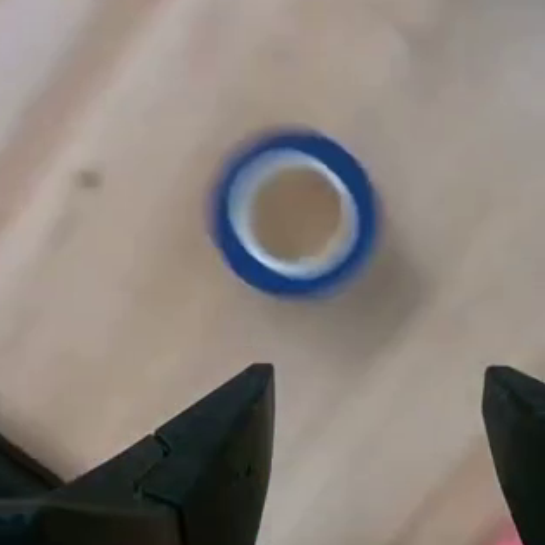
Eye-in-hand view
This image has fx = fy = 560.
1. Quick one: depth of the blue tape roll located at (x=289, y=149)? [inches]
Looks like 8.0 in.
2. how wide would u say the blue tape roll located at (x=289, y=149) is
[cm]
Probably around 6.0 cm.
